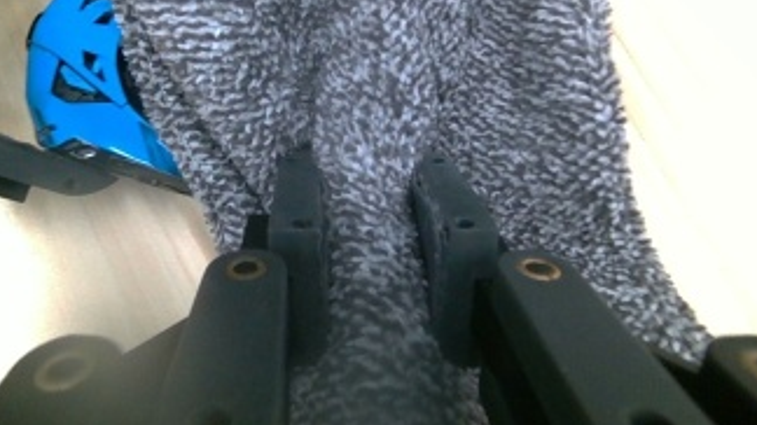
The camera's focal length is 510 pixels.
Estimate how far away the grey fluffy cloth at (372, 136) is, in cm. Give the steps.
Physical span ≈ 8.7 cm
Opposite edges: (192, 189), (614, 66)
Apparent span = √((614 - 192)² + (189 - 66)²) = 440 px
Distance = focal length · physical span / apparent span = 510 · 8.7 / 440 = 10.1 cm
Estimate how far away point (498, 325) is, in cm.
6.4
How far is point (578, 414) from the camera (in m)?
0.045
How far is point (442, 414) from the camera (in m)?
0.074
